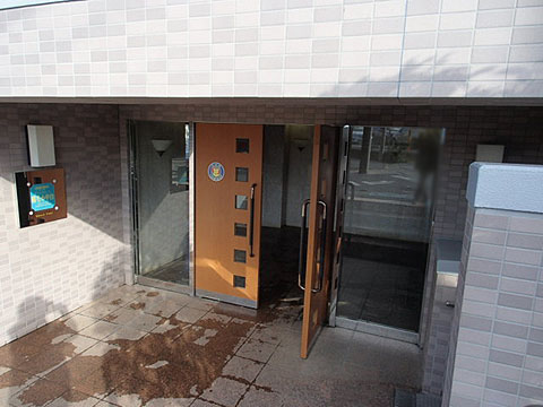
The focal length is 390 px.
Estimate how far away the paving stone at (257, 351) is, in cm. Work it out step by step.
Opposite edges: (237, 351), (274, 351)
True span ≈ 33.8 cm
Apparent span = 274 − 237 = 37 px
Distance from the camera = focal length × true span / apparent span = 390 × 33.8 / 37 = 356.3 cm
